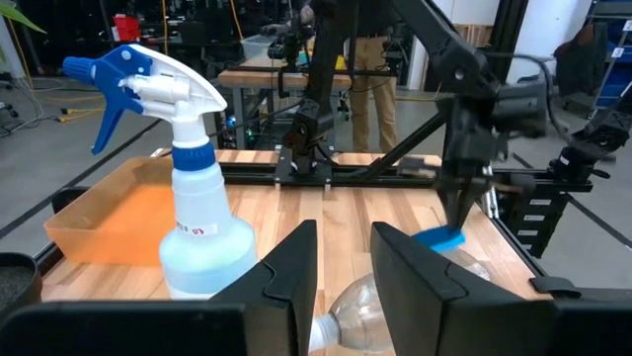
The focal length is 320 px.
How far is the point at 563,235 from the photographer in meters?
2.051

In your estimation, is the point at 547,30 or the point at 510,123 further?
the point at 547,30

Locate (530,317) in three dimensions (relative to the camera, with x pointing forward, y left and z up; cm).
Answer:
(3.8, -2.6, -1.6)

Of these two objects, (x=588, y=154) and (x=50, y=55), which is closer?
(x=588, y=154)

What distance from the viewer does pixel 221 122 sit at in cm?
252.2

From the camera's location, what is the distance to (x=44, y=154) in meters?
2.864

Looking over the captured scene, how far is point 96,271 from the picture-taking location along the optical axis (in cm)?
46.4

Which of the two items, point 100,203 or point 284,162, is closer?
point 100,203

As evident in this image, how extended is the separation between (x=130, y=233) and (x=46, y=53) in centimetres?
583.7

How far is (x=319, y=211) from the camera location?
2.059 feet

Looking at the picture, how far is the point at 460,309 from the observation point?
0.054 metres

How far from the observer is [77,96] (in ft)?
14.280

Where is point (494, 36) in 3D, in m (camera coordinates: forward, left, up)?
(0.581, -0.323, 0.266)

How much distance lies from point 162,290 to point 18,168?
3.149 metres

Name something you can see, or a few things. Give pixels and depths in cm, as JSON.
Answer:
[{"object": "sponge", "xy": [440, 237], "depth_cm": 44.0}, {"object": "spray bottle", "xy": [193, 207], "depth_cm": 25.7}]

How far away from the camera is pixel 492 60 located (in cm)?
58.8

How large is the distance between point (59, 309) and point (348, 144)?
3096mm

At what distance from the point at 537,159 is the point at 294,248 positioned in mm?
3597
